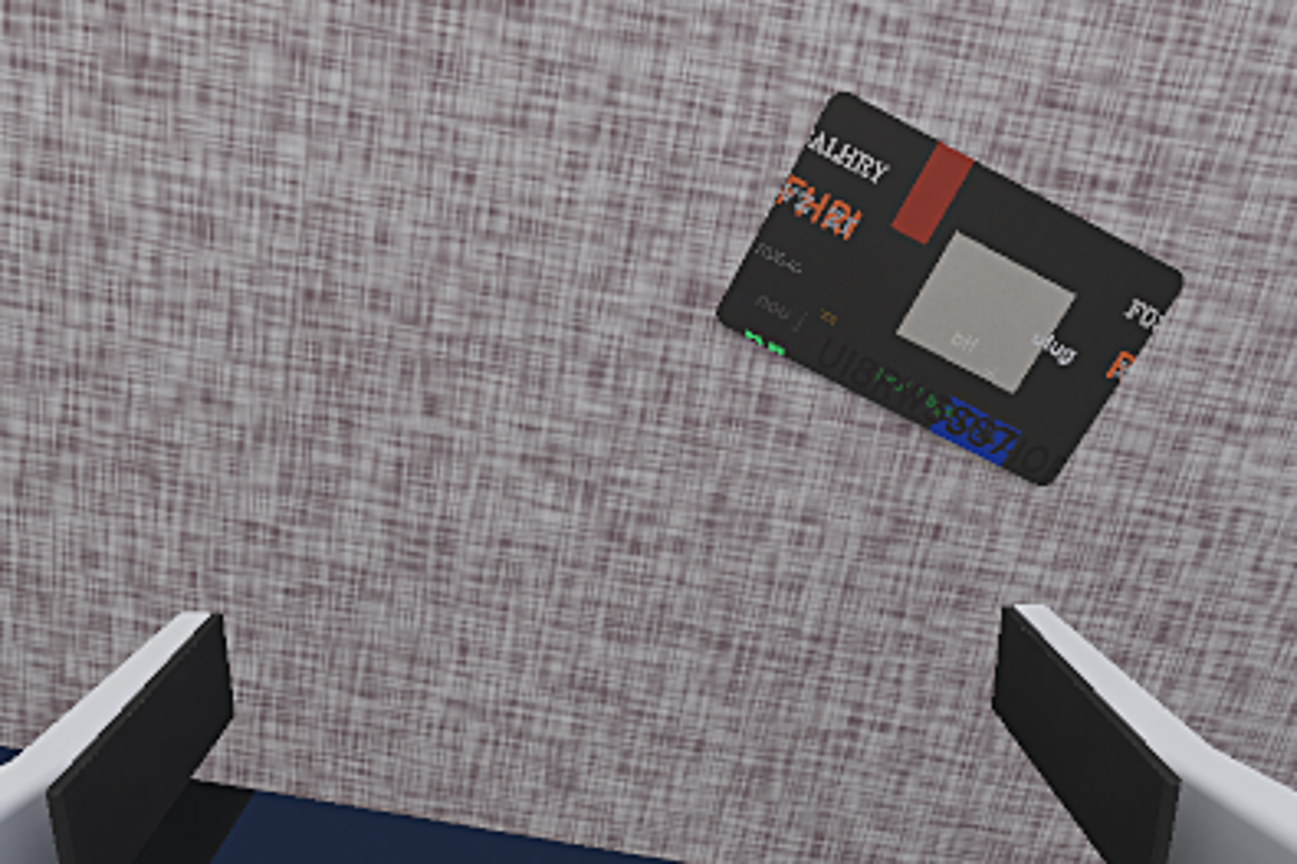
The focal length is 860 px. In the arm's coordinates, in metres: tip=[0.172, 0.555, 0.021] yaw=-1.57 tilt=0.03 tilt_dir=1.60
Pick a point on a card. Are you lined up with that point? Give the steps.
Card: at (947, 290)
Spot straight below the gripper: (625, 442)
Error right in the picture ≈ 0.069 m
Error up in the picture ≈ 0.035 m
Picture right, in the arm's axes = (cos(yaw), sin(yaw)) = (cos(-1.57), sin(-1.57)) = (0.001, -1.000)
Picture up, in the arm's axes = (-sin(yaw), cos(yaw)) = (1.000, 0.001)
Move = error right * picture right + error up * picture up = 0.069 * (0.001, -1.000) + 0.035 * (1.000, 0.001) = (0.035, -0.069) m
Goal = tip + move = (0.172, 0.555) + (0.035, -0.069) = (0.207, 0.486) m
Length of the move = sqrt(0.035^2 + (-0.069)^2) = 0.077 m
Lined up (within 0.02 m)? 0.077 >= 0.02, so no
